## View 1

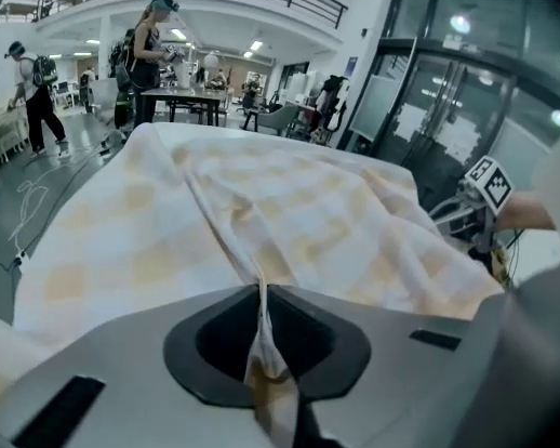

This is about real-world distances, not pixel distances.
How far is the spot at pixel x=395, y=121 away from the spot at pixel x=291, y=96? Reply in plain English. I get 331 centimetres.
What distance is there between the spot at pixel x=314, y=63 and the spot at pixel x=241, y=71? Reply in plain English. Best guess: 285 centimetres.
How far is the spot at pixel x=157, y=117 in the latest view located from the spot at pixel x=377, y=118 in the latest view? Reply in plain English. I'd say 455 centimetres.
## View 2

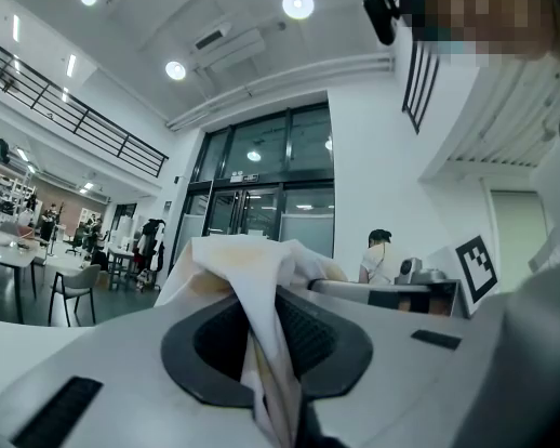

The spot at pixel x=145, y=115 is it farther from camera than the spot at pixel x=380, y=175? Yes
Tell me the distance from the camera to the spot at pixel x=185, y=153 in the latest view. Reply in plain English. Around 401 centimetres.
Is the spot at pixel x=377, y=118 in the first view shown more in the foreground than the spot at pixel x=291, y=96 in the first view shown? Yes
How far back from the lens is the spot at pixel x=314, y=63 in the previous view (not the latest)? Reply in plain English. It's about 366 centimetres away.
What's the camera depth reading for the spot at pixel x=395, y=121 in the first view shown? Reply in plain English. It's about 234 centimetres away.
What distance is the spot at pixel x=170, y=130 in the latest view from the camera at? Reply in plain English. Its depth is about 423 centimetres.
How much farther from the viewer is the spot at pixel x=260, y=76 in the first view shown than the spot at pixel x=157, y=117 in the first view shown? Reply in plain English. 238 centimetres, approximately.
